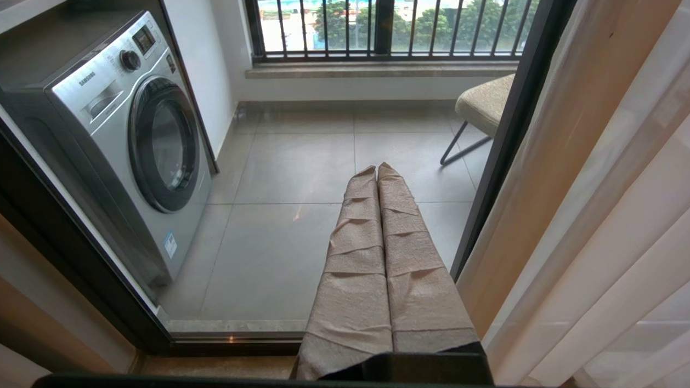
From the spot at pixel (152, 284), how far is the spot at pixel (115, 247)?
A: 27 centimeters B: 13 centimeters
A
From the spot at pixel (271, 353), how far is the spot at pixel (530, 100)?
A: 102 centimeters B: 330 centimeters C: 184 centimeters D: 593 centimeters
A
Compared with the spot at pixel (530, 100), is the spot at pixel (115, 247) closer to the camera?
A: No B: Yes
A
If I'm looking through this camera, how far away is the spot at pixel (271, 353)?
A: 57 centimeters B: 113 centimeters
B
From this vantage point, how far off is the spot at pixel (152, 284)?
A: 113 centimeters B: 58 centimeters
A
